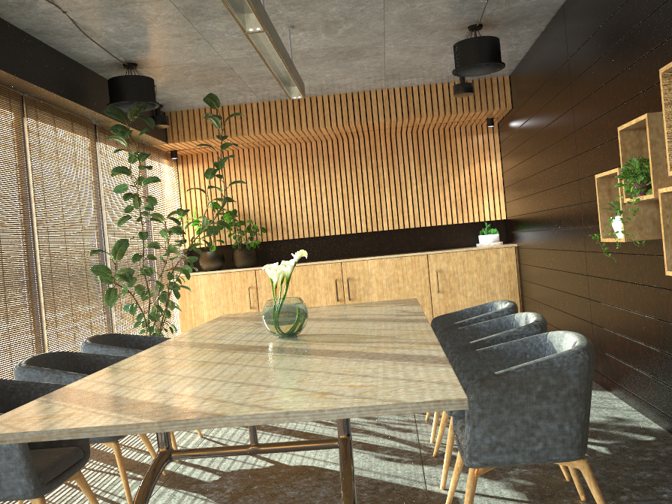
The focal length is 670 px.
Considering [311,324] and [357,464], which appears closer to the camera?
[357,464]

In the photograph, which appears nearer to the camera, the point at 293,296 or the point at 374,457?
the point at 374,457

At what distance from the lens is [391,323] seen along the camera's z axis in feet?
14.6

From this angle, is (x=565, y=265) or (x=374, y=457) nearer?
(x=374, y=457)

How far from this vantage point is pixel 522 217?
28.5 feet

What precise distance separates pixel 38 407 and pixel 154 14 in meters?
3.74

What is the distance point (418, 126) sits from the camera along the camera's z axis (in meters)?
9.64

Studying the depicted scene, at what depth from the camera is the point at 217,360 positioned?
3567mm

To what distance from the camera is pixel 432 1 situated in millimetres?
5711

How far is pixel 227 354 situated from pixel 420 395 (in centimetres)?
165

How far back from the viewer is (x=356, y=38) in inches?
258

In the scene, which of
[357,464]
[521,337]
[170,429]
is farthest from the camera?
[357,464]

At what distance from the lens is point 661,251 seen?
437 centimetres

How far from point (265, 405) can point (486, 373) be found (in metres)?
1.57

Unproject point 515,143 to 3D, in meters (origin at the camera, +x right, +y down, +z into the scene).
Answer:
(2.36, -1.42, 8.72)

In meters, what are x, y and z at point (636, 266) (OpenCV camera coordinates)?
(2.20, 0.10, 4.84)

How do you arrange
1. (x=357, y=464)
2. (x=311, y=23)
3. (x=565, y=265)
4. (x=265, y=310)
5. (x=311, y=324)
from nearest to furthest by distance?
(x=265, y=310), (x=357, y=464), (x=311, y=324), (x=311, y=23), (x=565, y=265)

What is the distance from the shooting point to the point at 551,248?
7.31 m

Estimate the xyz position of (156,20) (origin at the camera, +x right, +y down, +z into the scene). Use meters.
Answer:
(-1.50, -1.94, 5.59)

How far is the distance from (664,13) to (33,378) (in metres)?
4.42

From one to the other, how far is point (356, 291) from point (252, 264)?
1589 millimetres

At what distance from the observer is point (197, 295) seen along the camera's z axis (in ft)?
31.5

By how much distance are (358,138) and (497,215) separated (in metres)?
2.40
